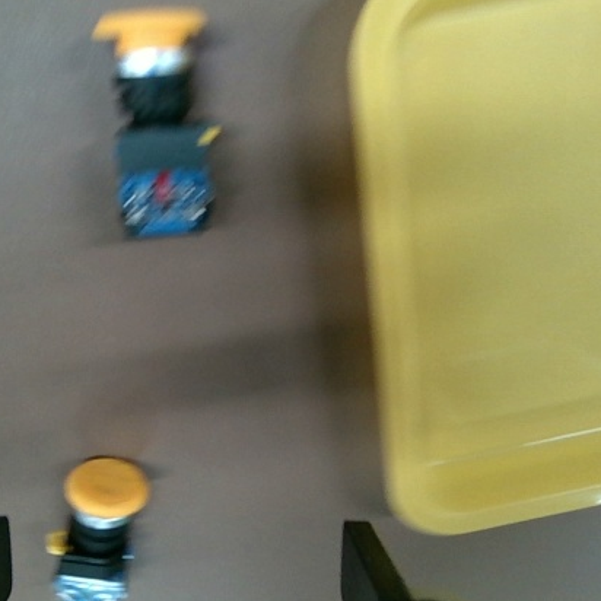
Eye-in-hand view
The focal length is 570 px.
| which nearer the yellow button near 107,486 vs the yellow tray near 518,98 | The yellow tray. |
